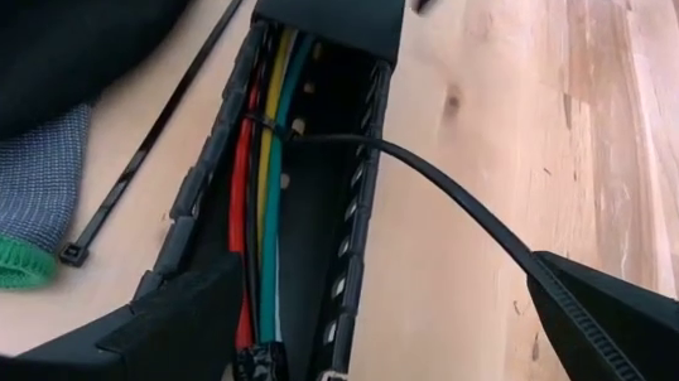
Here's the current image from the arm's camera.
<question>How far does the point at (179, 101) lie from the point of view of this shot?
[a] 570 millimeters [b] 307 millimeters [c] 166 millimeters</question>
<answer>[c] 166 millimeters</answer>
<question>Looking at this photo, what's the depth of the point at (83, 208)?
[a] 75 millimeters [b] 138 millimeters [c] 254 millimeters</question>
<answer>[b] 138 millimeters</answer>
<question>What's the straight distance from the point at (179, 101) over to the point at (83, 208)?
[a] 54 millimeters [b] 95 millimeters [c] 31 millimeters</question>
<answer>[a] 54 millimeters</answer>
